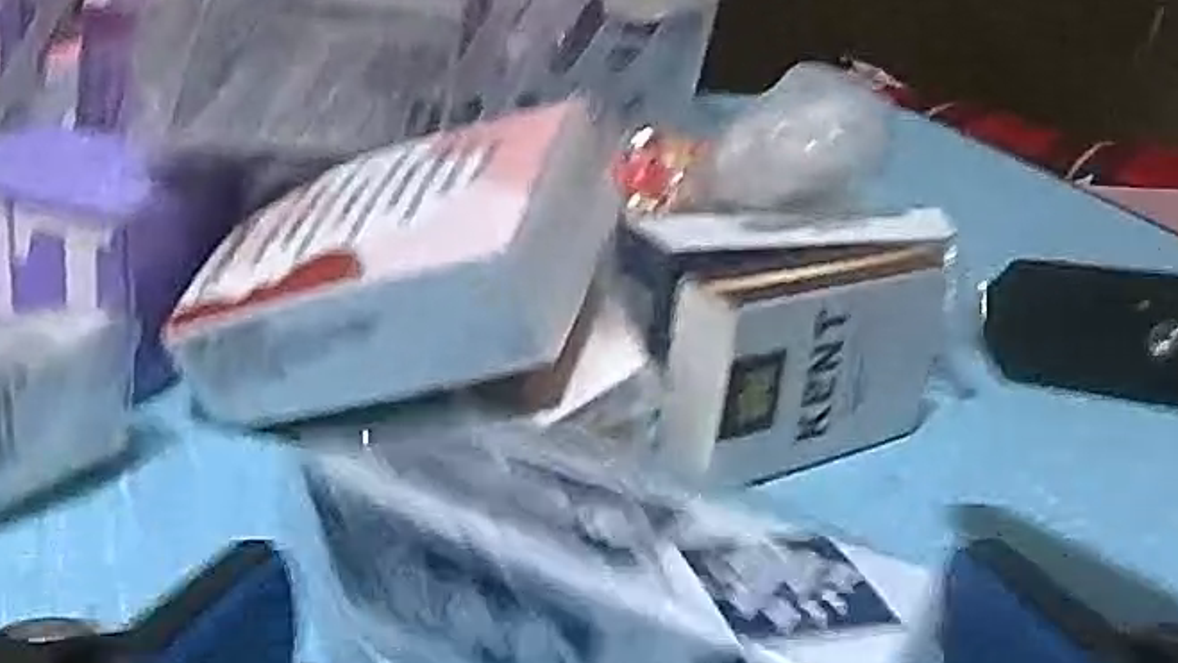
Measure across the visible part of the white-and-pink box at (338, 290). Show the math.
Real size ≈ 8.2 cm
Opposite edges: (167, 337), (619, 215)
Apparent size = √((619 - 167)² + (337 - 215)²) = 468 px
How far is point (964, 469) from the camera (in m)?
0.25
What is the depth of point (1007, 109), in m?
1.11
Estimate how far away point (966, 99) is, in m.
1.14
